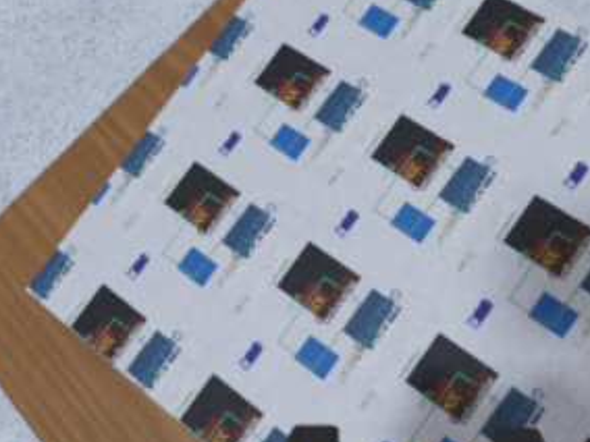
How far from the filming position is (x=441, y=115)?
0.753 feet

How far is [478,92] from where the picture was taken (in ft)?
0.744

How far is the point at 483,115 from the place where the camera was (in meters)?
0.224

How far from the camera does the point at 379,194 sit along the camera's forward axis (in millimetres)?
229

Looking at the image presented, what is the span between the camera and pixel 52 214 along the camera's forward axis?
0.277 metres

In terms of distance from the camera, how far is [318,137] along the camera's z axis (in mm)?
245
